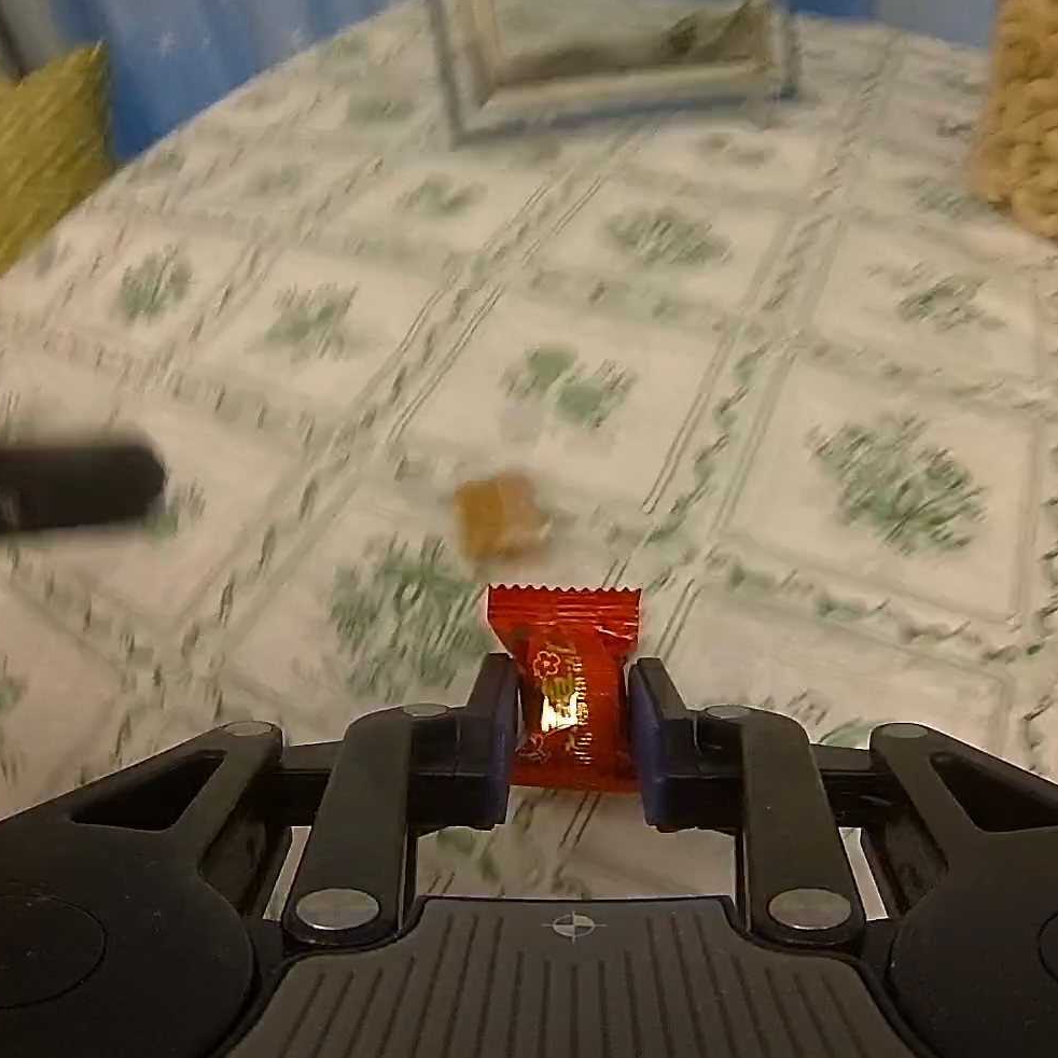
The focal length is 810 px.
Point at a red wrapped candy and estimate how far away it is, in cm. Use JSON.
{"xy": [570, 687], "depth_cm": 13.6}
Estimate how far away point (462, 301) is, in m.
0.27
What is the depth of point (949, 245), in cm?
27.7
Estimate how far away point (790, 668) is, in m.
0.17
